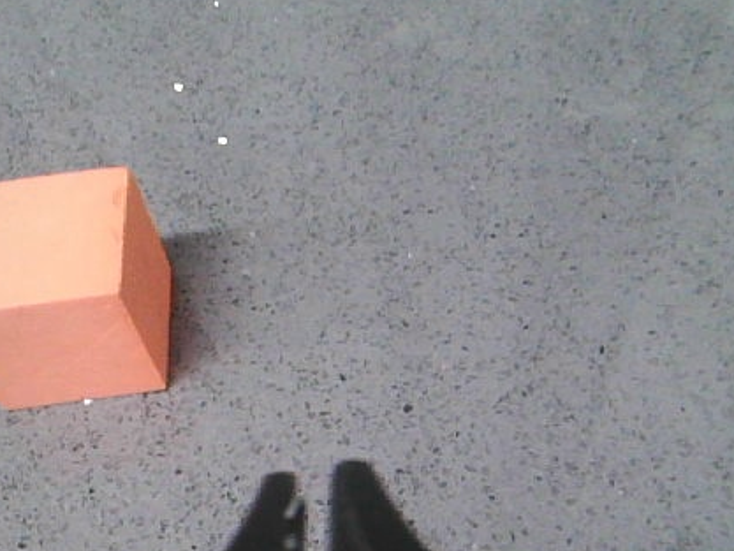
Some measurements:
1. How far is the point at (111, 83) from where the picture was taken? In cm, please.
43.6 centimetres
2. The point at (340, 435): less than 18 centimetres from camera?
no
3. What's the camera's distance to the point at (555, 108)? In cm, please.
40.4 centimetres
